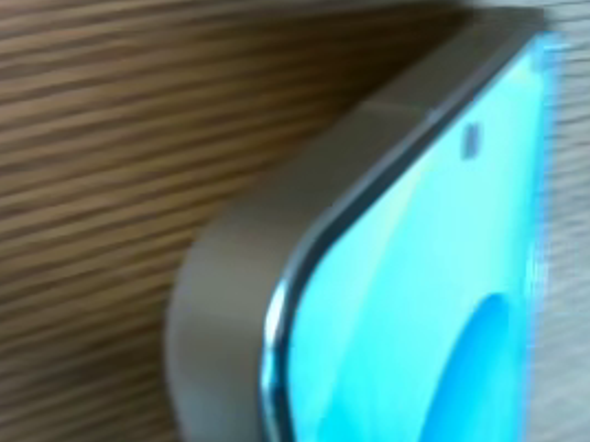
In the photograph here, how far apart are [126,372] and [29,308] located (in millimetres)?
15

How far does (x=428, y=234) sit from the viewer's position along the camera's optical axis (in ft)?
0.22

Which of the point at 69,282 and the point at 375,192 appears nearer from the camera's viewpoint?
the point at 375,192

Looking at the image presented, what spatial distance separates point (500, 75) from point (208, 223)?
1.52 inches

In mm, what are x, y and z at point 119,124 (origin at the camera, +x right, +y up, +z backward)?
(-18, 10, -81)

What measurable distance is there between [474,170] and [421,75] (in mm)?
13

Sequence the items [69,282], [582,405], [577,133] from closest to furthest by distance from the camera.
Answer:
[69,282] → [577,133] → [582,405]

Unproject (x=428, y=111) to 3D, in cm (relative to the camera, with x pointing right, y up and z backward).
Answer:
(1.3, 1.1, -7.1)

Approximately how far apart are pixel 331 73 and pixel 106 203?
3.0 cm

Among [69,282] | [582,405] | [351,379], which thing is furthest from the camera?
[582,405]

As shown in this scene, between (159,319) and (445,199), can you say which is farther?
(159,319)

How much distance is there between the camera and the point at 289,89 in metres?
0.09

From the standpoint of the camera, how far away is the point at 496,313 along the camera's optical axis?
3.54 inches

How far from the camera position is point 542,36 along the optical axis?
9.3cm

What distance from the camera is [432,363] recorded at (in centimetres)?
7.4

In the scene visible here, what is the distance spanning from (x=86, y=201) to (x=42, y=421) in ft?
0.10

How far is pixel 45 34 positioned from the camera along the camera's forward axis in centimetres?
7.5

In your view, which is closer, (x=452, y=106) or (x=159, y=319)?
(x=452, y=106)

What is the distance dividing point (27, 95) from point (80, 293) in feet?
0.08

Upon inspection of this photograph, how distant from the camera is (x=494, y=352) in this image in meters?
0.09

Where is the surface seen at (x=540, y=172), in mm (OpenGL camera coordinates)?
(37, 8, -106)

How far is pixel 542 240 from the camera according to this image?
0.380 ft

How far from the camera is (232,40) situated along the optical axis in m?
0.08
